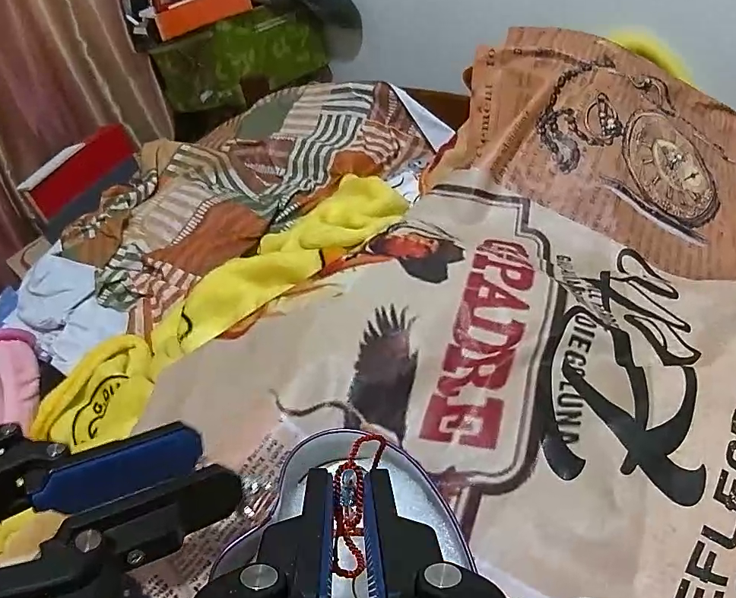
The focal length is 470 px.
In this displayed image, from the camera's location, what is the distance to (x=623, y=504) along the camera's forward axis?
0.558ft

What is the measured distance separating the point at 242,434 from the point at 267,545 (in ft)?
0.467

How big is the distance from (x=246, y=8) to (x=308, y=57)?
0.348 metres

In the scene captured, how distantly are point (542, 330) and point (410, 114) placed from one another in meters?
0.709

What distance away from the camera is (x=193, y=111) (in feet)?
4.913

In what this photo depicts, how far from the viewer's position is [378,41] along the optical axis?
57.11 inches

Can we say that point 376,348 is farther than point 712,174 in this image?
No

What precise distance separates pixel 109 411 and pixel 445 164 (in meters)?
0.469

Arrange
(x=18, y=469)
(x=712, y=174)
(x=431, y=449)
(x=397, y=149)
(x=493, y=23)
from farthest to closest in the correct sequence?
(x=493, y=23), (x=397, y=149), (x=712, y=174), (x=431, y=449), (x=18, y=469)

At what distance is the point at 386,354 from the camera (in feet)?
0.780

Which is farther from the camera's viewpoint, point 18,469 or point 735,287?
point 735,287

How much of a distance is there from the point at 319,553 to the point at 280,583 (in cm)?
1.2

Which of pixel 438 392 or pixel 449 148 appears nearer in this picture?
pixel 438 392

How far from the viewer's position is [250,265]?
394 mm

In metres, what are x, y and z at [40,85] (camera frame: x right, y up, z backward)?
(-1.086, 0.789, -1.206)

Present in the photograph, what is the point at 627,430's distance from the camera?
188mm

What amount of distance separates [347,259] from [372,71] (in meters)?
1.498

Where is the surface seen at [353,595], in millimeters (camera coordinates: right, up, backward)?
(-4, -107, -147)

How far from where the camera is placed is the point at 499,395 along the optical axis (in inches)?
8.71

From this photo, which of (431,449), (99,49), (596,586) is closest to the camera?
(596,586)

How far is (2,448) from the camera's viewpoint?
115 mm

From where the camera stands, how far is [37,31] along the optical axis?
1.118 m

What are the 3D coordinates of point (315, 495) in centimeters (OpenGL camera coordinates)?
(-1.2, -4.4, -9.9)
